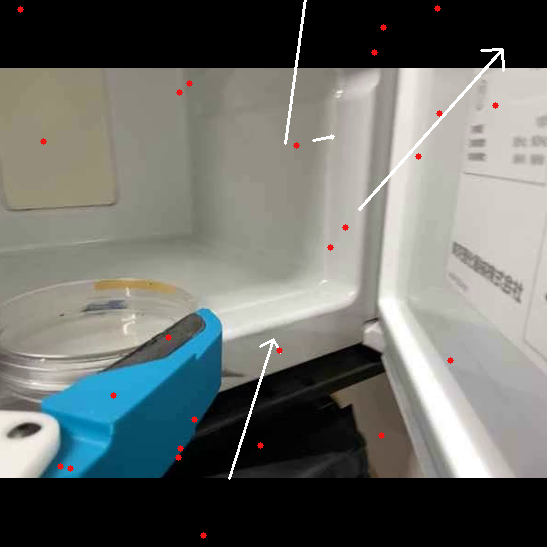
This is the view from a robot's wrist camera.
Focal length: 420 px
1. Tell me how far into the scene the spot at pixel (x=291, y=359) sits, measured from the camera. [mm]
249 mm
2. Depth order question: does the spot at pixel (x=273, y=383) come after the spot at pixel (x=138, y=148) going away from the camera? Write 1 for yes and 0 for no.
0
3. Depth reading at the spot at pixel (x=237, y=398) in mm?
236 mm
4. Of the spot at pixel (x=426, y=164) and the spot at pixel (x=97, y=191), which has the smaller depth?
the spot at pixel (x=426, y=164)
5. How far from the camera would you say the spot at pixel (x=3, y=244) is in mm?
352 mm
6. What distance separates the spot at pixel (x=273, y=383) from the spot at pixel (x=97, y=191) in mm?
243 mm
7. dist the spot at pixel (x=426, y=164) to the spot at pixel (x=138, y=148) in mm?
261 mm
